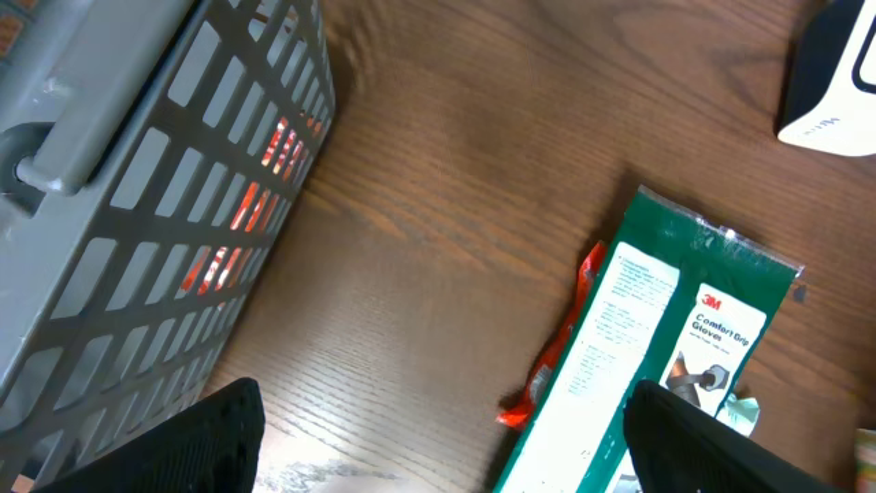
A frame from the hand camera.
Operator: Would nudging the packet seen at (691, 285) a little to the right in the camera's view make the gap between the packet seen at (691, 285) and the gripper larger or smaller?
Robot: Larger.
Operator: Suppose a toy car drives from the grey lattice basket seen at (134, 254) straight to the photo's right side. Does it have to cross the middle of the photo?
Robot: Yes.
